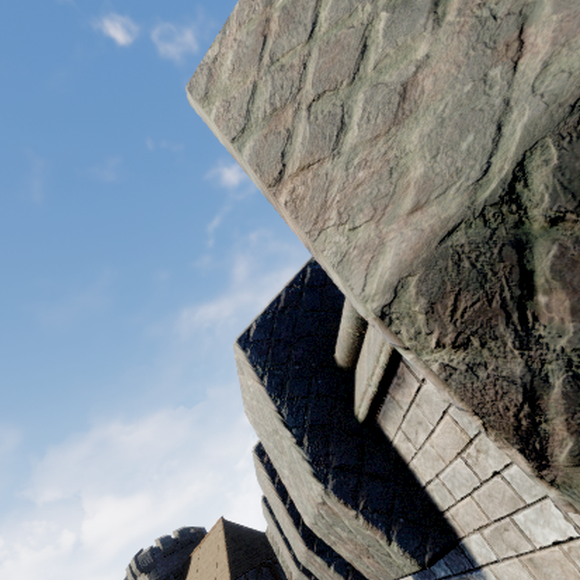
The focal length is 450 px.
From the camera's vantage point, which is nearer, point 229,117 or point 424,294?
point 424,294

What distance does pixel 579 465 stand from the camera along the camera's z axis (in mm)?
982

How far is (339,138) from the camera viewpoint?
122cm

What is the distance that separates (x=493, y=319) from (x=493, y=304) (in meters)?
0.03

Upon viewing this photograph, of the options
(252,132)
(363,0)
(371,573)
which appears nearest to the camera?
(363,0)

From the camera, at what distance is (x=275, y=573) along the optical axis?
38.3 m

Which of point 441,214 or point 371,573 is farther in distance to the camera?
point 371,573

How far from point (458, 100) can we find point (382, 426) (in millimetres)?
2169

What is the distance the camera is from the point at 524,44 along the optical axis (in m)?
0.96

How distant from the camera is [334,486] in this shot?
265cm

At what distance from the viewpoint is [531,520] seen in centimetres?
181

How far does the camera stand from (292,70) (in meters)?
1.36

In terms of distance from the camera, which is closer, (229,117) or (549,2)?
(549,2)

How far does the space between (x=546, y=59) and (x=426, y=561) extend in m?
2.46

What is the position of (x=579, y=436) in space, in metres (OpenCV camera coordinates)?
(0.63, 0.31, 0.97)

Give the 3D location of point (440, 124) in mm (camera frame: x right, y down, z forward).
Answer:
(352, -388, 1052)

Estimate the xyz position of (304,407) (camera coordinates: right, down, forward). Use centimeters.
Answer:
(10, 77, 294)

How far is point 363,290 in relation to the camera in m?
1.11

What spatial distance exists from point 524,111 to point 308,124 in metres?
0.57

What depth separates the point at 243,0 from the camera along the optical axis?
1549 millimetres

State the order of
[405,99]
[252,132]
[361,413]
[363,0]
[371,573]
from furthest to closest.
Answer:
[371,573]
[361,413]
[252,132]
[363,0]
[405,99]

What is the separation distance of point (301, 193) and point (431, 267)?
0.44m

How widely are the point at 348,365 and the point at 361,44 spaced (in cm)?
213
